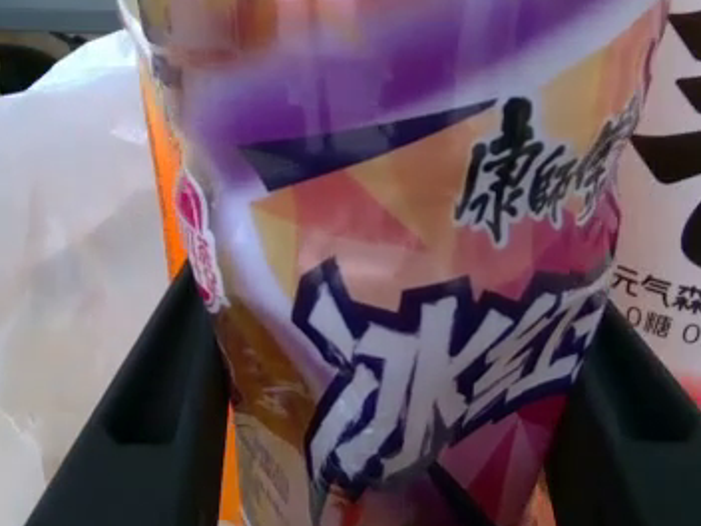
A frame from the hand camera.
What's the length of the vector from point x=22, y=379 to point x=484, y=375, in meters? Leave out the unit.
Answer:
0.151
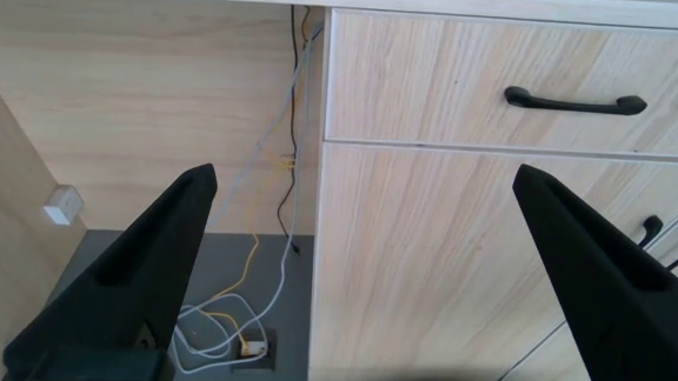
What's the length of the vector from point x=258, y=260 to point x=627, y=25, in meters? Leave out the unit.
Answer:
1.072
